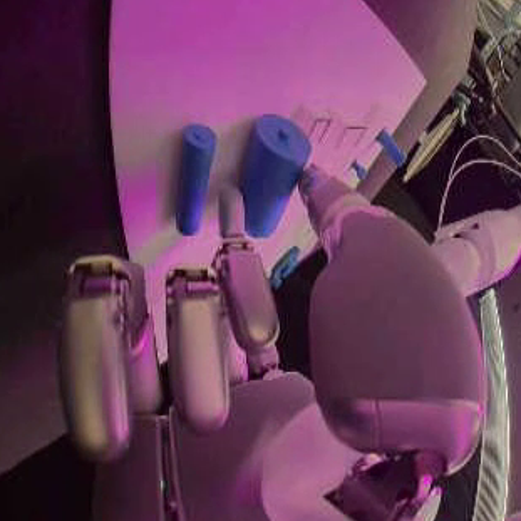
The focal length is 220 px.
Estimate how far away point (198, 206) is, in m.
0.107
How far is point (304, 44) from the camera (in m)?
0.101
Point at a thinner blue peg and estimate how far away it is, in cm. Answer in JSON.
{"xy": [195, 175], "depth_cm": 9.3}
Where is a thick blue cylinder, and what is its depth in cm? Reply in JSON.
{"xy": [273, 168], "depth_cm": 12.0}
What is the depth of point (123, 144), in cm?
7.2
